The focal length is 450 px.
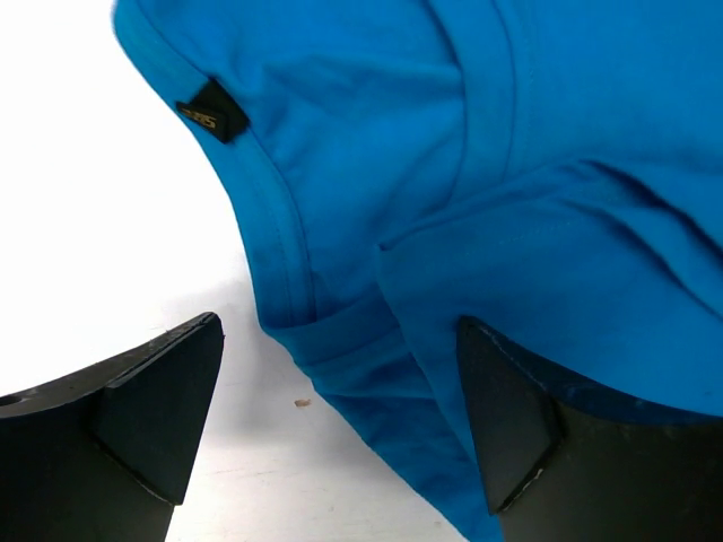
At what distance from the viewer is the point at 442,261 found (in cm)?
14.8

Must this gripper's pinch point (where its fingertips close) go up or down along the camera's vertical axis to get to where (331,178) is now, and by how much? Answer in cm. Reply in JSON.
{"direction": "up", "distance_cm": 5.0}

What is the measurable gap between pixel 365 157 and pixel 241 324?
83 mm

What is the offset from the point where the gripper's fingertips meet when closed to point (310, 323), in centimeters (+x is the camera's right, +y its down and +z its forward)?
(-1.0, 0.1, 1.4)

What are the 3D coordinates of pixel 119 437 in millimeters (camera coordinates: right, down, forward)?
(-46, 32, 86)

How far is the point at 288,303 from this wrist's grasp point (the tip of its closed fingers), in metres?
0.028

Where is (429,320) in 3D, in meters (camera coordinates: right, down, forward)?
(0.027, 0.016, 0.154)

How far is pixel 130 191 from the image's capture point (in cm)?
17.2

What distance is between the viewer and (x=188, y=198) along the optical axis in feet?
0.553

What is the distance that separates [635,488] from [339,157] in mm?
123

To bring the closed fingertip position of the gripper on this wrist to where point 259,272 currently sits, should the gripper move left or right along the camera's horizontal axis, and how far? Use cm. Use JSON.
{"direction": "left", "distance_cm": 3.0}

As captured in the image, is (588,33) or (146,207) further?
(146,207)

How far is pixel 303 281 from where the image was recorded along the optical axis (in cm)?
16.6

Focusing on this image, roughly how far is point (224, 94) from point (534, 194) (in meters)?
0.102

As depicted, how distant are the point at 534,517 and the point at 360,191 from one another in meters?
0.107

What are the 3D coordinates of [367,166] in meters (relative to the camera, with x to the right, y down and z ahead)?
(0.005, -0.037, 0.150)

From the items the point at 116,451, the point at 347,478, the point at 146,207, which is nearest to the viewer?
the point at 116,451

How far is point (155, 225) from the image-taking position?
17.4cm

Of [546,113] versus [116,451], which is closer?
[116,451]

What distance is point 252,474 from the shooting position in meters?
0.201

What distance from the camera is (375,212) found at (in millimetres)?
155

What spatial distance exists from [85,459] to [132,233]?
120mm

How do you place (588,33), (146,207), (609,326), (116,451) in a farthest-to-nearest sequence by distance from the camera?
(146,207), (609,326), (588,33), (116,451)

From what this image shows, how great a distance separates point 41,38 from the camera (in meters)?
0.161

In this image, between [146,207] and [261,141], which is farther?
[146,207]

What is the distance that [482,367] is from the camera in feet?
0.385

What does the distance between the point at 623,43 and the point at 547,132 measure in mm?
31
